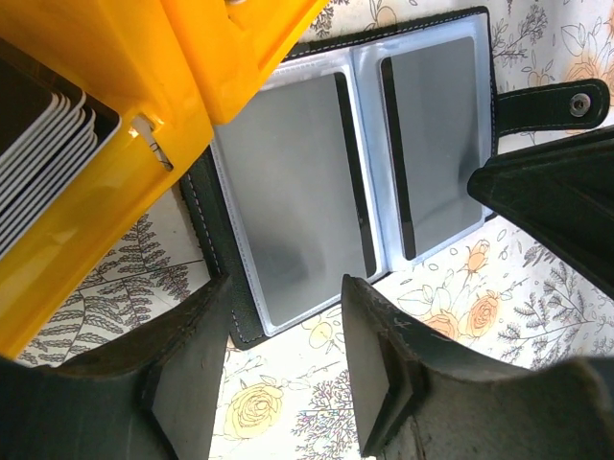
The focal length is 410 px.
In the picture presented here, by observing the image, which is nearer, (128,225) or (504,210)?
(128,225)

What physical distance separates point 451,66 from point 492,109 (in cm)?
3.7

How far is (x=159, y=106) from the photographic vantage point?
83 millimetres

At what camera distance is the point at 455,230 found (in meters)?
0.206

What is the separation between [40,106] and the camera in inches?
2.86

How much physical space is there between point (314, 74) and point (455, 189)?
0.092 meters

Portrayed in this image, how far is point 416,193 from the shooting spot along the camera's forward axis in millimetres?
184

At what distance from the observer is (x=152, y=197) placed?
0.335 feet

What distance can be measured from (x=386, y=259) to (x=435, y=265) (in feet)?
0.141

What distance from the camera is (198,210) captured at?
138 mm

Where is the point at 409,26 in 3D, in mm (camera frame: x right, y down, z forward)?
(42, -84, 170)

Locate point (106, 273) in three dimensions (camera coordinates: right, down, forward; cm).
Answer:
(-6.6, 1.4, 13.2)

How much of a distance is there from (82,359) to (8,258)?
26 millimetres

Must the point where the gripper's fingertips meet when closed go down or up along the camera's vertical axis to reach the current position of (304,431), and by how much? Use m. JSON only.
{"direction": "down", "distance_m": 0.074}

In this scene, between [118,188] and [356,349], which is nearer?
[118,188]

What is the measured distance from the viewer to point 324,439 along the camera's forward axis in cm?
19.9

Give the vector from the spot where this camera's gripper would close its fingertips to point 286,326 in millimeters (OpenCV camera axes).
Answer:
(-2, 18, 17)

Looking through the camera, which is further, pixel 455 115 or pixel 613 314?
pixel 613 314

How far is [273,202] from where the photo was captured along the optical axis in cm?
14.9

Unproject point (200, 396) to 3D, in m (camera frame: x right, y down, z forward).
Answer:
(-0.026, 0.040, 0.098)

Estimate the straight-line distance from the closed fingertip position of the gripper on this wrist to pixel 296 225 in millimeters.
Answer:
23

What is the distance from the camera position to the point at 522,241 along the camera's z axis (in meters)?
0.250

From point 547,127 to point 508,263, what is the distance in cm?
8.6

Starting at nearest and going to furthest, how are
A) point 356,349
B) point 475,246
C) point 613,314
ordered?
1. point 356,349
2. point 475,246
3. point 613,314

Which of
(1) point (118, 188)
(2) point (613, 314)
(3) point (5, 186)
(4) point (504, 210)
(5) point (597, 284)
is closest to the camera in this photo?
(3) point (5, 186)

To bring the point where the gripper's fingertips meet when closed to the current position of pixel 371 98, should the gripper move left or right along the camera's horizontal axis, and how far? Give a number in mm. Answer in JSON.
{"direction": "right", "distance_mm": 32}

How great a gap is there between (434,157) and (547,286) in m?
0.155
